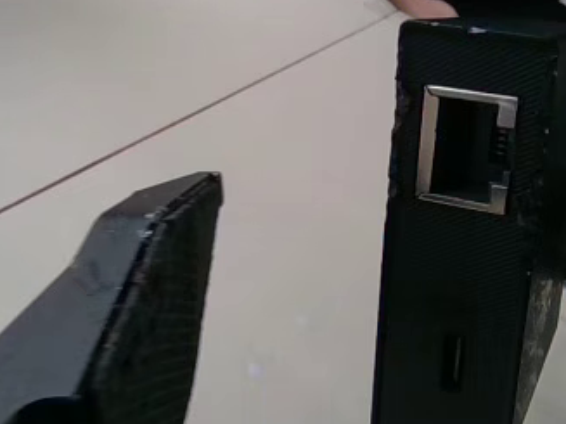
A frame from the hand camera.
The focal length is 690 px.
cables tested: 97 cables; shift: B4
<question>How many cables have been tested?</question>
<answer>So far, 97 cables have been tested.</answer>
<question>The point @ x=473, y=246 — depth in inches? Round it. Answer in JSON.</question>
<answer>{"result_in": 4}</answer>
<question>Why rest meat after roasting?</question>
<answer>Resting lets the juices settle back through the meat, so it stays moist when cut.</answer>
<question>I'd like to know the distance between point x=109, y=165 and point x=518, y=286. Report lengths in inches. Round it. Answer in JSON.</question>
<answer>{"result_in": 9}</answer>
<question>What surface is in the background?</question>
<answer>It is a smooth, pale, off-white surface with a thin dark line across it.</answer>
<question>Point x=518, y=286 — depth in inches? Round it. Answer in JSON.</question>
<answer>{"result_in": 3}</answer>
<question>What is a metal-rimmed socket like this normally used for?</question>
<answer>Plugging in a network cable.</answer>
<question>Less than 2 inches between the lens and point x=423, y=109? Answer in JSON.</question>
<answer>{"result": false}</answer>
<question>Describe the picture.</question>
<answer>A black object with a metal-rimmed square socket stands at the right, with a dark angular gripper finger at the left, against a pale surface.</answer>
